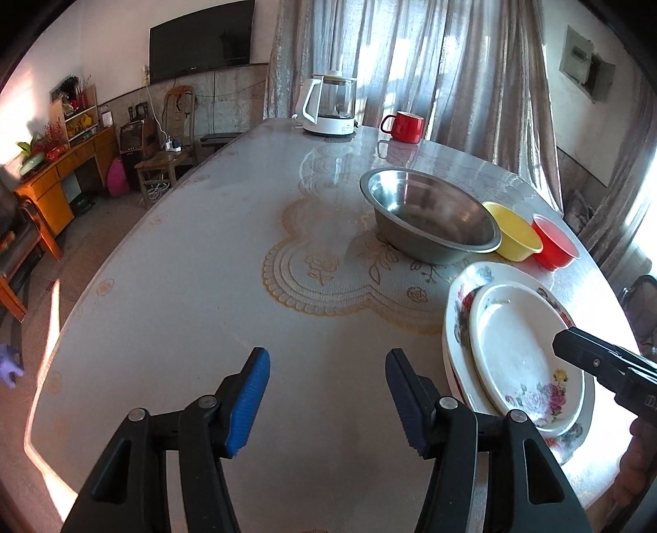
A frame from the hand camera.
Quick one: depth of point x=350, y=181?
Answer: ~377mm
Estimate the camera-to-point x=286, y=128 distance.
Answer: ~585mm
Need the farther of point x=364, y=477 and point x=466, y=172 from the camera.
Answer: point x=466, y=172
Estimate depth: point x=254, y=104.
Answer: ~1527mm
